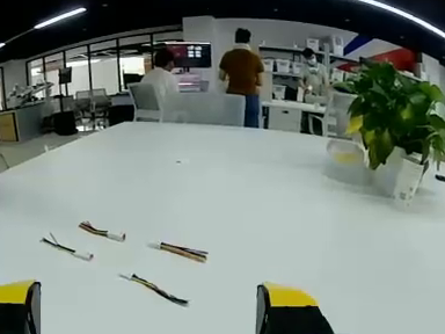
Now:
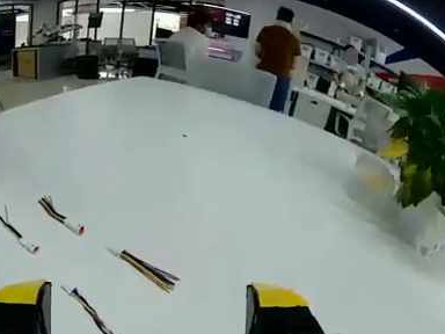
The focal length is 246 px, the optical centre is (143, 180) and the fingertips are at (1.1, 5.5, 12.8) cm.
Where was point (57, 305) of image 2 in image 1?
[122, 288]
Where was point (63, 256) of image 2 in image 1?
[115, 257]
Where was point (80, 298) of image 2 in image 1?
[140, 279]
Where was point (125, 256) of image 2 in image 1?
[163, 247]
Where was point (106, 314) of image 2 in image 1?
[162, 285]
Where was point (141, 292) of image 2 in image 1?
[184, 266]
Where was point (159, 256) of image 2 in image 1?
[188, 242]
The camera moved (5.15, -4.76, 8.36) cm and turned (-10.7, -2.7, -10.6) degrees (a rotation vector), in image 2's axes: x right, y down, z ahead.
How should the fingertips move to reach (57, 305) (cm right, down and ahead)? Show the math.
Match in image 1: (122, 288)
Lens distortion: too large to triangulate
Depth by eye ≈ 19.7 cm
Right of the camera ≈ -8.0 cm
Down from the camera ≈ 11.7 cm
Offset = (right, down, depth) - fingertips = (-8.0, 11.7, 19.7) - (1.1, 5.5, 12.8) = (-9.1, 6.2, 6.9) cm
Is that point where the fingertips would close? no
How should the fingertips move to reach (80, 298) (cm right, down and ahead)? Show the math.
Match in image 1: (140, 279)
Lens distortion: too large to triangulate
Depth by eye ≈ 20.8 cm
Right of the camera ≈ -5.9 cm
Down from the camera ≈ 11.2 cm
Offset = (right, down, depth) - fingertips = (-5.9, 11.2, 20.8) - (1.1, 5.5, 12.8) = (-7.0, 5.7, 8.0) cm
Is that point where the fingertips would close? no
